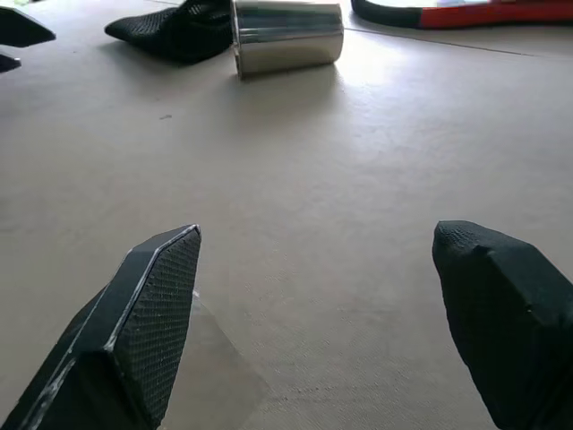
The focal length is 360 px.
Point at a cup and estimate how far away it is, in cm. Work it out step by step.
Position in the image: (286, 36)
Endpoints: (232, 39), (343, 33)
Apparent span = √((343 − 232)² + (39 − 33)²) = 111 px
Physical span ≈ 7.9 cm
Distance from the camera = focal length × physical span ÷ apparent span = 360 × 7.9 ÷ 111 = 25.6 cm
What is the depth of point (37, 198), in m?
0.18
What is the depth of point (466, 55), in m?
0.25
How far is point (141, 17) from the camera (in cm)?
34.0
